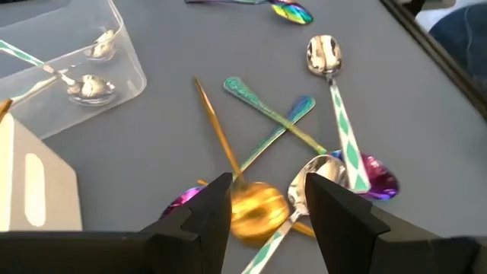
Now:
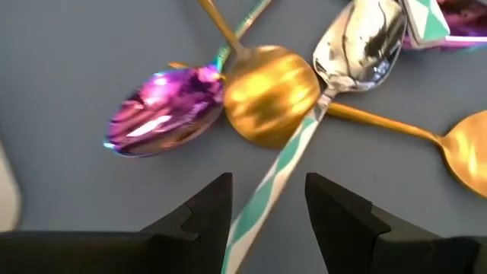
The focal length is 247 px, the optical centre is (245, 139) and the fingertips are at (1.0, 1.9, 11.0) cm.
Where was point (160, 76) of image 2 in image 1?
[193, 189]
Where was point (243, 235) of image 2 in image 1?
out of view
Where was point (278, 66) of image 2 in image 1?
[264, 194]
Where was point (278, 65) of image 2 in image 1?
[263, 194]
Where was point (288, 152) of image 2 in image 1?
[264, 251]
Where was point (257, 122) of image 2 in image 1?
[247, 227]
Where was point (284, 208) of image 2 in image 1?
out of view
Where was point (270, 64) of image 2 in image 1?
[258, 193]
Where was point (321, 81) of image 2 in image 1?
[290, 206]
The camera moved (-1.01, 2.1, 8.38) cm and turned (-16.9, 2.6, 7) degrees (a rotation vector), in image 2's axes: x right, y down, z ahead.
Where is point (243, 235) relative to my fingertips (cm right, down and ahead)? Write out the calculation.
Match in image 1: out of view, so can't triangulate
Depth by eye ≈ 10.1 cm
Right of the camera = (x − centre x) × depth ÷ focal length = (243 − 245) × 10.1 ÷ 247 = -0.1 cm
Down from the camera = (y − centre y) × depth ÷ focal length = (235 − 139) × 10.1 ÷ 247 = 3.9 cm
Offset = (right, down, depth) − fingertips = (-0.1, 3.9, 10.1) − (1.0, 1.9, 11.0) = (-1.1, 2.0, -0.9) cm
Between the fingers? maybe
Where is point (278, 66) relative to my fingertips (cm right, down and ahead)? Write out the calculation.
Match in image 1: (264, 194)
Lens distortion: small
Corrected for the turn = (264, 194) rotated by (16.9, -2.6, -7) degrees = (254, 118)
Parallax in y = 118 − 66 = 52 px
Pixels from centre = 118 − 139 = -21 px
Depth = (focal length × move down − pixels from centre × move ahead) ÷ parallax = (247 × 2.1 − (-21) × 8.38) ÷ 52 = (518.7 − (-175.98)) ÷ 52 = 694.68 ÷ 52 = 13.4 cm
Right of the camera = (x − centre x) × depth ÷ focal length = (278 − 245) × 13.4 ÷ 247 = 1.8 cm
Down from the camera = (y − centre y) × depth ÷ focal length = (66 − 139) × 13.4 ÷ 247 = -4.0 cm
Offset = (right, down, depth) − fingertips = (1.8, -4.0, 13.4) − (1.0, 1.9, 11.0) = (0.8, -5.9, 2.4) cm
Between the fingers? no
